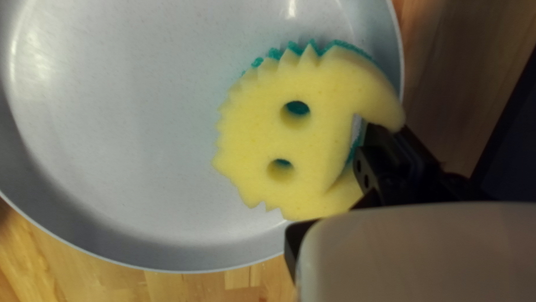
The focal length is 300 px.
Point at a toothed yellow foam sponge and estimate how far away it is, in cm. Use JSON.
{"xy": [296, 98], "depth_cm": 14.0}
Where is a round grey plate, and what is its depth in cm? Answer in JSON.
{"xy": [121, 67], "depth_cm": 17.0}
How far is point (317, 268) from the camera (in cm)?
6.7
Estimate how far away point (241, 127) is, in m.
0.149
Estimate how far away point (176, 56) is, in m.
0.172
